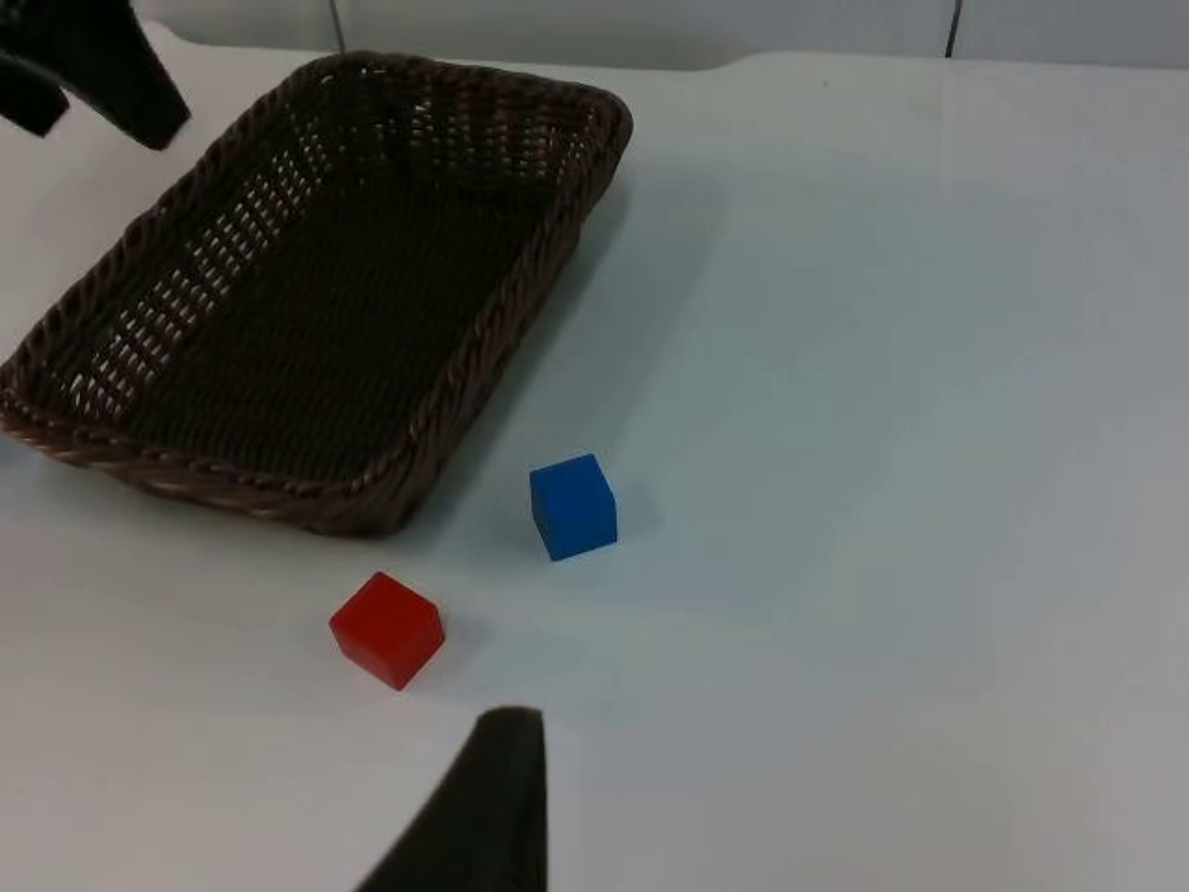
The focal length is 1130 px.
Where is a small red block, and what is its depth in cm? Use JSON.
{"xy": [387, 630], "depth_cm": 43.0}
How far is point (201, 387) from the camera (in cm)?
53.9
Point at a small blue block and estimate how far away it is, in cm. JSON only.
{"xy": [573, 508], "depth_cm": 46.2}
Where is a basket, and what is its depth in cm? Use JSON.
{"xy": [504, 355], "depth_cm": 51.5}
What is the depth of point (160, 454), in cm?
44.7
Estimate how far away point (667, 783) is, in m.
0.41
